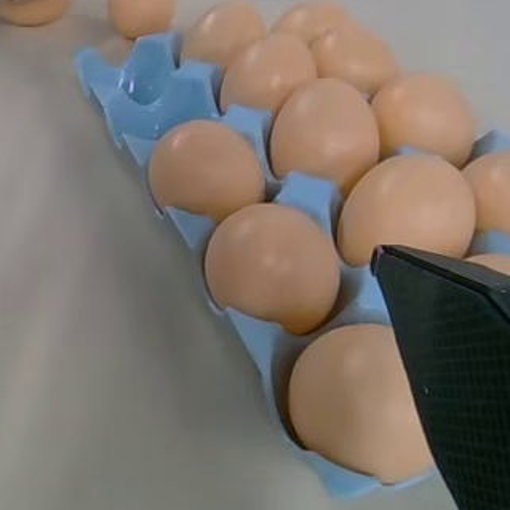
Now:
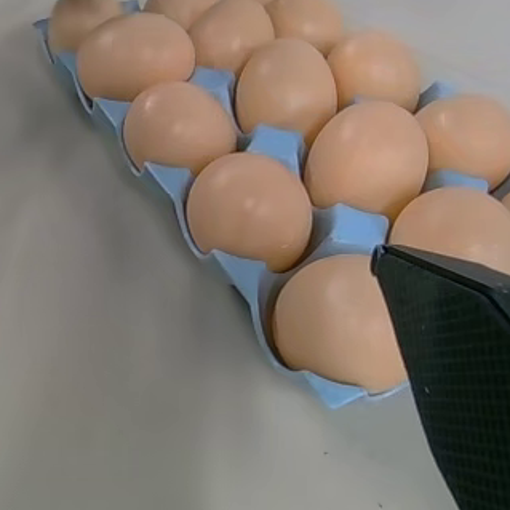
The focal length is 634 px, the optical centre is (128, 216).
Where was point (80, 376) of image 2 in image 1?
[79, 432]
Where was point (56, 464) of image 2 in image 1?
out of view
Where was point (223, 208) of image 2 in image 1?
[242, 263]
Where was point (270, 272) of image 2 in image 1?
[288, 335]
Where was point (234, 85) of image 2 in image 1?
[269, 127]
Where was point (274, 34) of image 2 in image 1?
[316, 73]
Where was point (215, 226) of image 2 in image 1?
[232, 281]
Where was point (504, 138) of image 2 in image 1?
out of view
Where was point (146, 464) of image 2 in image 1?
out of view
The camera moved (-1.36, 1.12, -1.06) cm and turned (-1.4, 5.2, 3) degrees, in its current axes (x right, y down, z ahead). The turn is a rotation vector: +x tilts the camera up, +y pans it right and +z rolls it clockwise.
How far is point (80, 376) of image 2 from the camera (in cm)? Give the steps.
Same point in image 1: (79, 432)
Lens distortion: small
Without the rotation = (79, 432) rotated by (1.4, -5.2, -3) degrees = (32, 421)
Disparity in x = 32 − 80 = -48 px
Pixels from centre = 32 − 128 = -96 px
Depth = (focal length × move right − pixels from centre × move ahead) / disparity = (634 × (-1.36) − (-96) × (-1.06)) / (-48) = (-862.24 − 101.76) / (-48) = -964 / (-48) = 20.1 cm
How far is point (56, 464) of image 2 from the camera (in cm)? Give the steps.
Same point in image 1: out of view, so can't triangulate
Depth ≈ 18.0 cm
